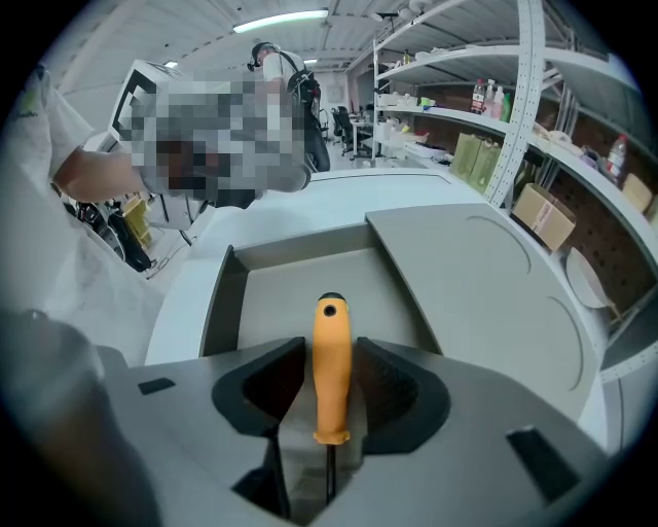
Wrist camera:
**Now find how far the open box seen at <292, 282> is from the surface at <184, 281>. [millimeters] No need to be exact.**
Going straight from the surface at <184, 281> to the open box seen at <292, 282> covers 163 millimetres.

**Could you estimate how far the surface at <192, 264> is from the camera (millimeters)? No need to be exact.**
Measured from the camera, the surface at <192, 264> is 187 millimetres away.

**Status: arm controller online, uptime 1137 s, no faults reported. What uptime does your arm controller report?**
1137 s

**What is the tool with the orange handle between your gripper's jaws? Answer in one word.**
Screwdriver

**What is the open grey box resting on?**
The open grey box is on a white table.

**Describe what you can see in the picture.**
A gripper holds an orange-handled tool by an open grey box on a white table, with people and loaded shelves in the background of a workshop-like room.

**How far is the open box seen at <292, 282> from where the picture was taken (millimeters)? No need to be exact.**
Measured from the camera, the open box seen at <292, 282> is 148 millimetres away.

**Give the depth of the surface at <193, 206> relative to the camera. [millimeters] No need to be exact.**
Along the camera's viewing axis, the surface at <193, 206> is 124 millimetres out.

